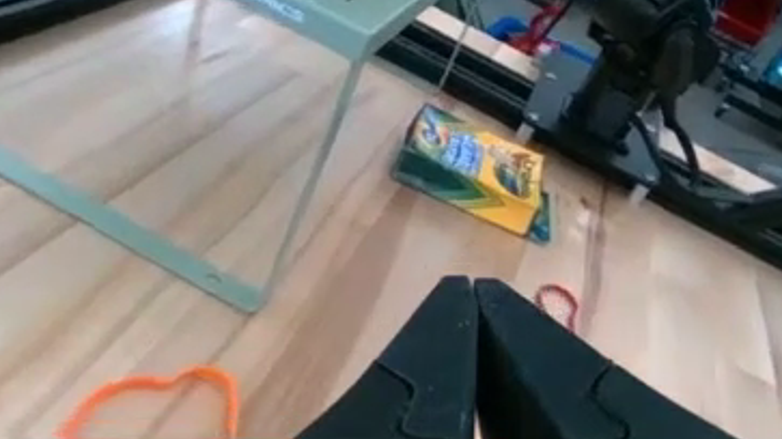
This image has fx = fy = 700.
What is the maximum extent of the box at (459, 164)? It's 4.1 inches long.
